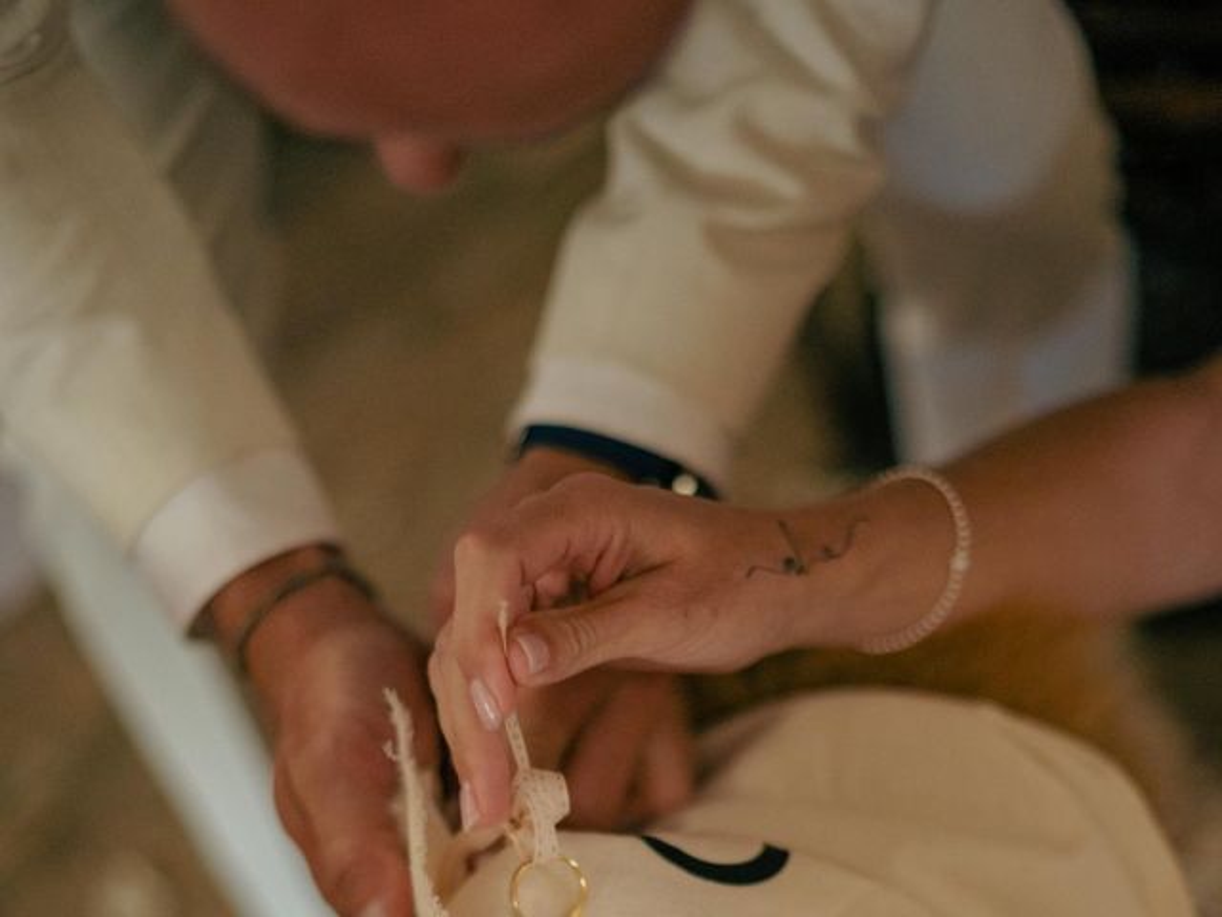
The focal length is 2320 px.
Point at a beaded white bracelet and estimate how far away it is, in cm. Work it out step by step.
Pixel: (951, 570)
Edges: (915, 644), (944, 478)
Size in pixels = √((944 − 915)² + (644 − 478)²) = 169 px
Actual size ≈ 6.6 cm
Depth = focal length × actual size / size in pixels = 2320 × 6.6 / 169 = 90.6 cm
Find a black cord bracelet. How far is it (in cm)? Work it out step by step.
Pixel: (293, 589)
Edges: (233, 642), (350, 566)
Size in pixels = √((350 − 233)² + (642 − 566)²) = 140 px
Actual size ≈ 5.8 cm
Depth = focal length × actual size / size in pixels = 2320 × 5.8 / 140 = 96.1 cm
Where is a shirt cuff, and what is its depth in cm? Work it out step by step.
Pixel: (625, 413)
Edges: (529, 383), (732, 449)
Size in pixels = √((732 − 529)² + (449 − 383)²) = 213 px
Actual size ≈ 9.1 cm
Depth = focal length × actual size / size in pixels = 2320 × 9.1 / 213 = 99.1 cm
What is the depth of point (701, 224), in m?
1.00
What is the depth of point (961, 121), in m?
1.10
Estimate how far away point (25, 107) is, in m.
0.95
